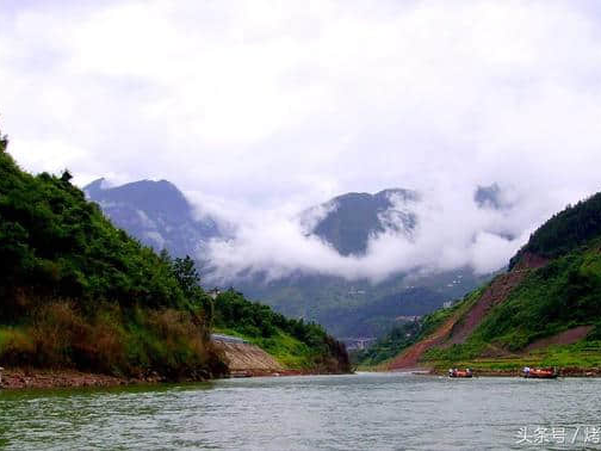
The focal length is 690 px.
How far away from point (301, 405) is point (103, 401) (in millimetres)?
14504

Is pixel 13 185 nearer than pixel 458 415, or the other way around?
pixel 458 415

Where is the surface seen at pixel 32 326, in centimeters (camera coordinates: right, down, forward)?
(-2742, 1032, 7021)

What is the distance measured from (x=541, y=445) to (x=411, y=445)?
5.00 meters

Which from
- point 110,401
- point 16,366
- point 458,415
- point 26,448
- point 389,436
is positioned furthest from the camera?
point 16,366

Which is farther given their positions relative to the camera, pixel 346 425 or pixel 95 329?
pixel 95 329

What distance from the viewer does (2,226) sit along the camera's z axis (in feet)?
235

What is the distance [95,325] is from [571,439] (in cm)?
5990

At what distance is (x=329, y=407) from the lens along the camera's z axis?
165 feet

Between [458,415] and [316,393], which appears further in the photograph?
[316,393]

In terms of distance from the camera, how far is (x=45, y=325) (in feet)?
232

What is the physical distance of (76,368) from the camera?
72.4 metres

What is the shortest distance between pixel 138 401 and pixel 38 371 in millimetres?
21096

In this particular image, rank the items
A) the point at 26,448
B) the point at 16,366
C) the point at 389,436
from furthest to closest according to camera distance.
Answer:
1. the point at 16,366
2. the point at 389,436
3. the point at 26,448

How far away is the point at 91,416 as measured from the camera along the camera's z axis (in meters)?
38.2

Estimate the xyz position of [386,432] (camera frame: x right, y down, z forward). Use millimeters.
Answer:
(4102, 9830, 33032)

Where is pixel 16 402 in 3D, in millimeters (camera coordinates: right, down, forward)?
(-19132, 11914, 46082)

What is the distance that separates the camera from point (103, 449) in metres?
26.8

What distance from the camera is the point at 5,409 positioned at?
40.8 m

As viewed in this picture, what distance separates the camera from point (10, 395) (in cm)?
5253

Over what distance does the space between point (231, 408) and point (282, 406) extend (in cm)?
475

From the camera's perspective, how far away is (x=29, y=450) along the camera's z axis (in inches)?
1019

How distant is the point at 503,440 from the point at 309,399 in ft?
106
